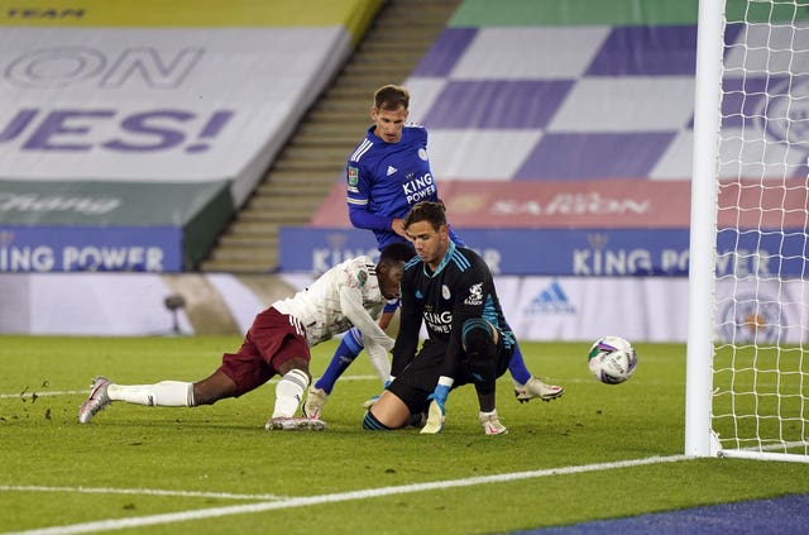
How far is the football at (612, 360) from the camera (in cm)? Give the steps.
Edge pixels: (587, 360), (637, 360)
Real size ≈ 28.2 cm
Apparent size = 637 - 587 = 50 px
Focal length ≈ 3160 px
Depth = focal length * real size / apparent size = 3160 * 28.2 / 50 = 1782.2 cm
